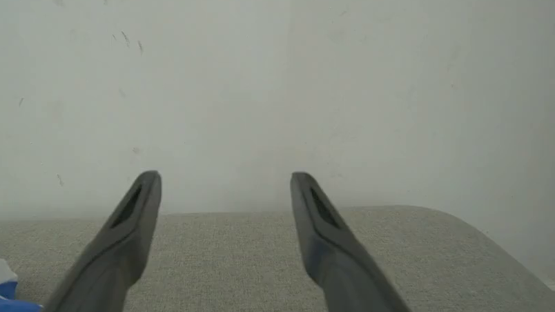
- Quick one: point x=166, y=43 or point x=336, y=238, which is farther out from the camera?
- point x=166, y=43
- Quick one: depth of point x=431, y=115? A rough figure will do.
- roughly 54 cm
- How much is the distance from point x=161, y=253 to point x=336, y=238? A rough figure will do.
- roughly 31 cm
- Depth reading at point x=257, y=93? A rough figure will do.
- roughly 48 cm
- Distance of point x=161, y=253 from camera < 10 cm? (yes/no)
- no
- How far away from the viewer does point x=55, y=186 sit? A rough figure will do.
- roughly 50 cm
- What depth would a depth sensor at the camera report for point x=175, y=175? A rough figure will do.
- roughly 52 cm
